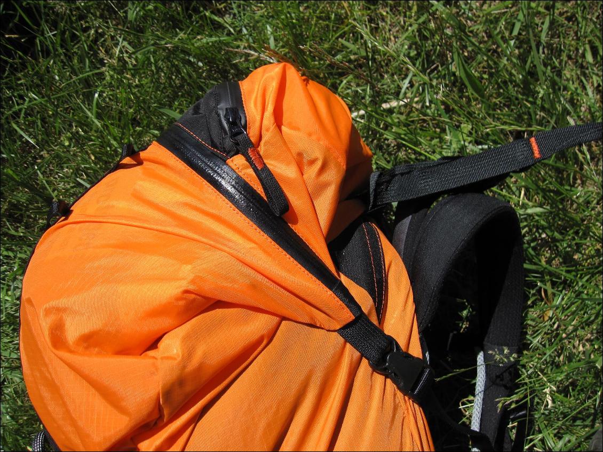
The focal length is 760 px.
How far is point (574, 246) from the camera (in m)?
0.831
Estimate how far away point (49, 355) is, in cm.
57.5
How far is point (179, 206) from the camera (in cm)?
60.6
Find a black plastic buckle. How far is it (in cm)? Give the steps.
Position in the image: (406, 371)
Edge pixels: (385, 350), (426, 392)
Size in pixels = sqrt((426 - 385)^2 + (392 - 350)^2) = 59 px
True size: about 4.8 cm
Depth = focal length * true size / size in pixels = 760 * 4.8 / 59 = 61.8 cm
